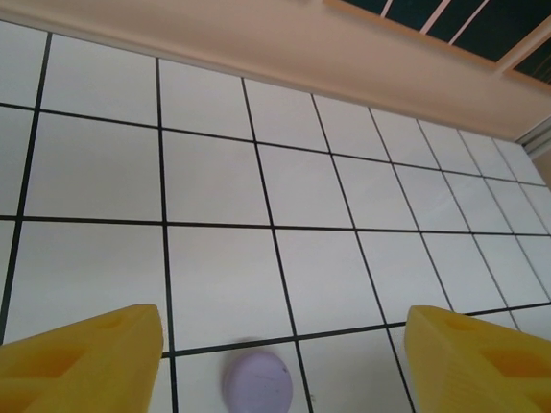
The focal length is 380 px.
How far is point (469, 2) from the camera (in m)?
0.470
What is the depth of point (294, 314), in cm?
31.8
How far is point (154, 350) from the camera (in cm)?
8.9
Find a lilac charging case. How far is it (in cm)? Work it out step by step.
Location: (257, 386)
Edges: (224, 382), (291, 382)
Apparent span = 291 − 224 = 67 px
Actual span ≈ 4.8 cm
Distance = focal length × actual span / apparent span = 380 × 4.8 / 67 = 27.2 cm
